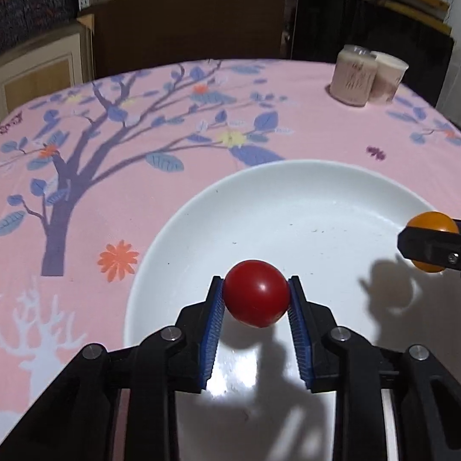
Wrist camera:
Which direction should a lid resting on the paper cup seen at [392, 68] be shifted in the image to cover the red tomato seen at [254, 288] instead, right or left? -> Left.
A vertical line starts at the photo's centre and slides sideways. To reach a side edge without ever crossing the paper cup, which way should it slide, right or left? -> Left.
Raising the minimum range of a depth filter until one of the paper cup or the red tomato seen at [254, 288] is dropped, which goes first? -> The red tomato.
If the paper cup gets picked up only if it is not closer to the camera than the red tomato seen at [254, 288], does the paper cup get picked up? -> Yes.
